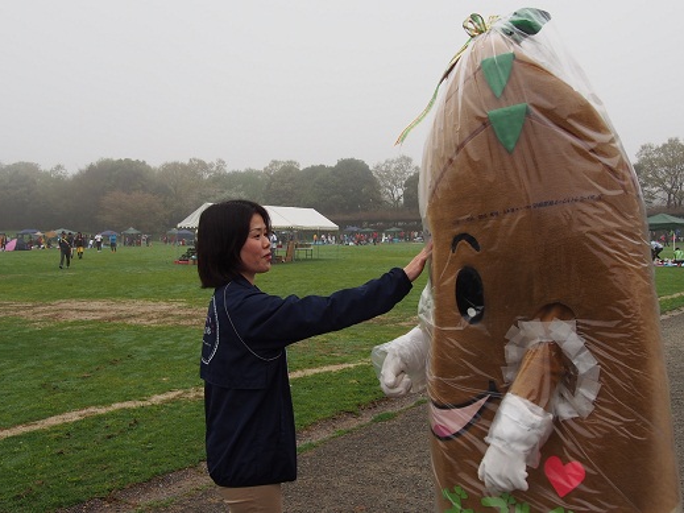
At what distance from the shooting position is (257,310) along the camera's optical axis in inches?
93.9

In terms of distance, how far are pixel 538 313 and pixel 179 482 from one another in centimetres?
354

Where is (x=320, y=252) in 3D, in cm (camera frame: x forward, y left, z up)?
(4558, 146, 28)

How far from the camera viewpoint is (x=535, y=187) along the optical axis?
2.16 m

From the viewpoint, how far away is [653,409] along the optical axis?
219cm

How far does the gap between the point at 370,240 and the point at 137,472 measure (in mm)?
68863

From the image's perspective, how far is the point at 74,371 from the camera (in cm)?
882

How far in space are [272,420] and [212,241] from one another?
727 mm

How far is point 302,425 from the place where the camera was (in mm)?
5992

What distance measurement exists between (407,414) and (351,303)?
4.27m

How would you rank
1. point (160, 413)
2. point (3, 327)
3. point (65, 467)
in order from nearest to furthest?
point (65, 467) < point (160, 413) < point (3, 327)

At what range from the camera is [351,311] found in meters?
2.24

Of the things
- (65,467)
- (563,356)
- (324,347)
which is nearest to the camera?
(563,356)

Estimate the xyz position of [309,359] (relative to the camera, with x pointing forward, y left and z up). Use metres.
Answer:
(9.16, 0.46, -1.45)

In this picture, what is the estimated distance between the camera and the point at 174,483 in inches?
190

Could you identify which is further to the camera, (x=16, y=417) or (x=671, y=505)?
(x=16, y=417)

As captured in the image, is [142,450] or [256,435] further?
[142,450]

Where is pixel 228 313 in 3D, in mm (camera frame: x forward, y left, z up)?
(2460, 425, -213)

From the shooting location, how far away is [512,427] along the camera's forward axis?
6.61ft

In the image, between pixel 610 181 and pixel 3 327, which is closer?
pixel 610 181

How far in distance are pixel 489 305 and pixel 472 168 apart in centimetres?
49

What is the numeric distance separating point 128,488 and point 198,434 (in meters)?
1.15

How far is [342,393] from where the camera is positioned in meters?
7.04
